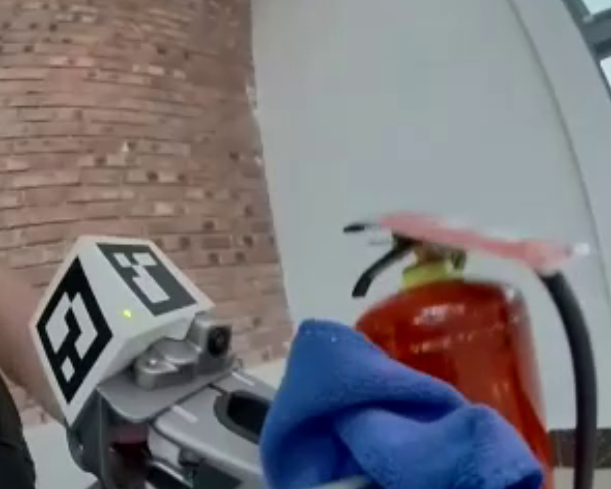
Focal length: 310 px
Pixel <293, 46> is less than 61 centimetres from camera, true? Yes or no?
No.
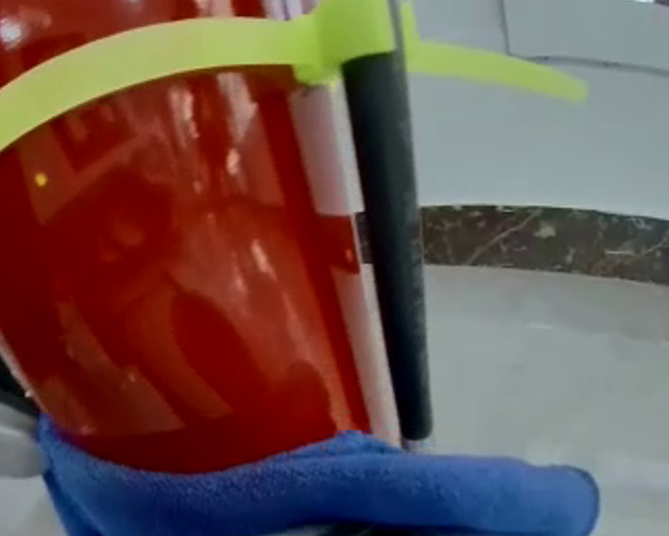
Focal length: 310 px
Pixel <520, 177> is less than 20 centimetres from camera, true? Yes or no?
No.
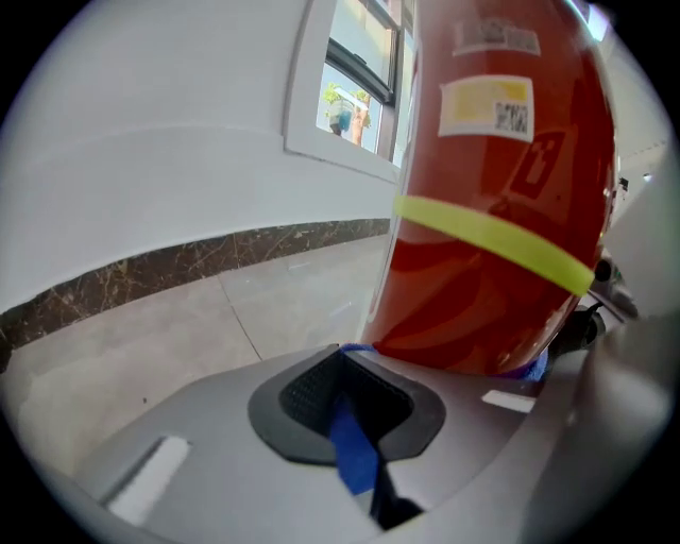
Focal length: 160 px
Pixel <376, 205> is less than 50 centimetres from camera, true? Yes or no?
No.
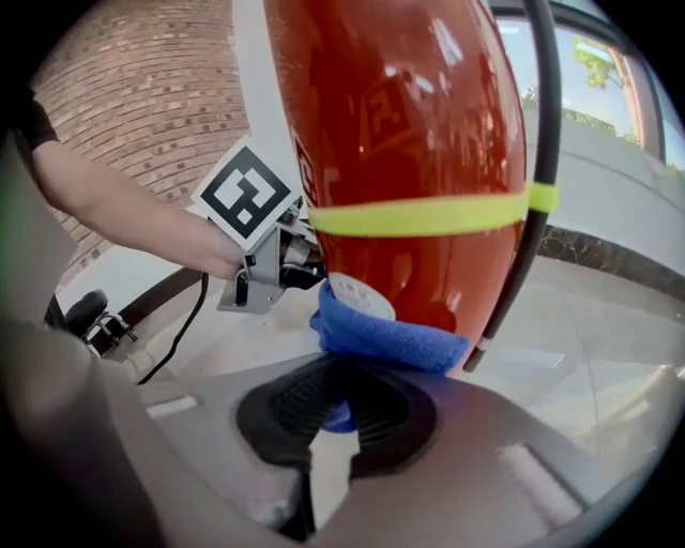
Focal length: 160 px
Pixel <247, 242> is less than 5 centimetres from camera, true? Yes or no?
No.
